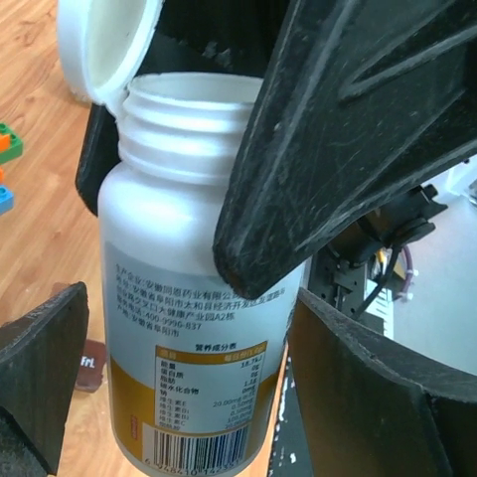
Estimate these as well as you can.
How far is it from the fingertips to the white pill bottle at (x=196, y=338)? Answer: 6.1 cm
